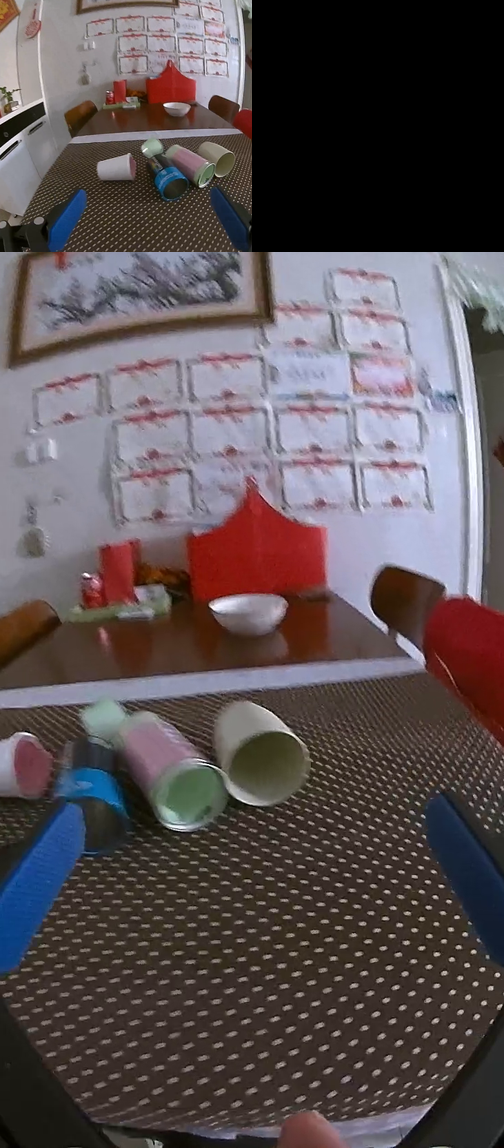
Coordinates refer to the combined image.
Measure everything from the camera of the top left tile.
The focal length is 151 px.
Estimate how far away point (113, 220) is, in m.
0.287
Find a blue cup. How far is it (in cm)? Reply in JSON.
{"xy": [168, 179], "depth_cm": 31.7}
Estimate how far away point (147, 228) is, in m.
0.270
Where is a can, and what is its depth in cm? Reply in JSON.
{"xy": [109, 96], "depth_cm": 120.1}
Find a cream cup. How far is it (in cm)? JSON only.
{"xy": [218, 159], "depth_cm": 36.6}
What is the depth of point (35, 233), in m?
0.051
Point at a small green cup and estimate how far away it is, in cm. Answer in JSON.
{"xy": [152, 148], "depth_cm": 47.7}
